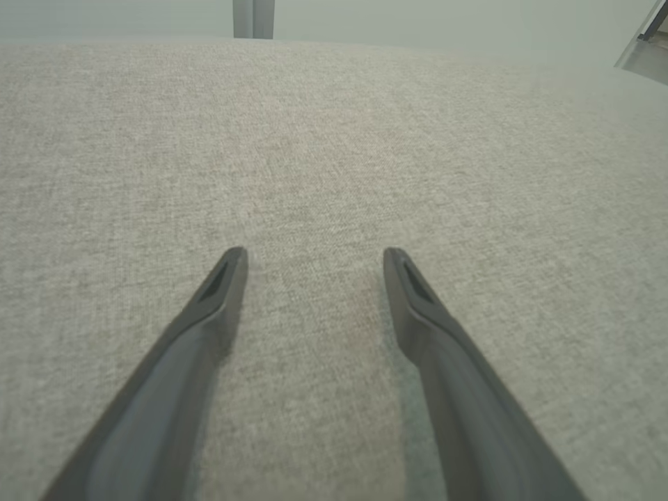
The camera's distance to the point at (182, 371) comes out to 2.5 inches.
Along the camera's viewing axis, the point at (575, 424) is 3.7 inches out.
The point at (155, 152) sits 5.1 inches from the camera.
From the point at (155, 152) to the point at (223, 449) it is 4.4 inches.
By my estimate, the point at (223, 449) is 2.8 inches from the camera.
